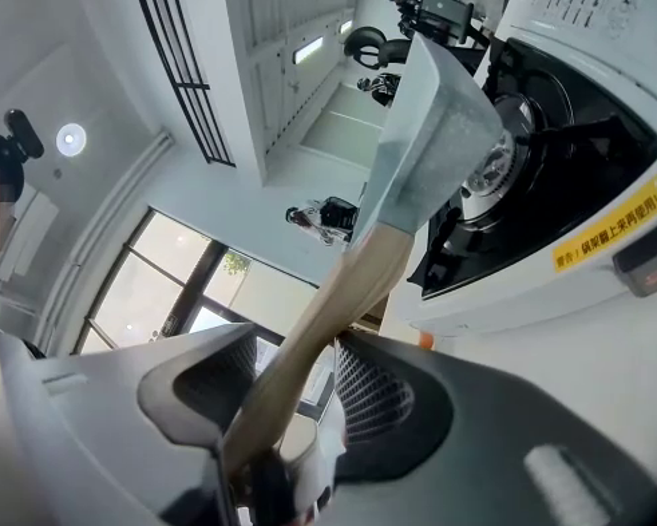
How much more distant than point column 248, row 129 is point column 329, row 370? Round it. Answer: 0.9 m
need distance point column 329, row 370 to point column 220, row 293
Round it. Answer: 2.0 m
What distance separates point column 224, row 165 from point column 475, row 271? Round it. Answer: 3.9 m
